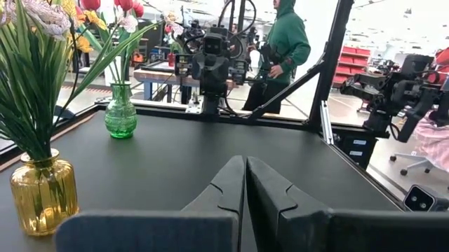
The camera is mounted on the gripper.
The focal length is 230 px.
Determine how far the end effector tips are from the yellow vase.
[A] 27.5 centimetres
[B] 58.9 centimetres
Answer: [A]
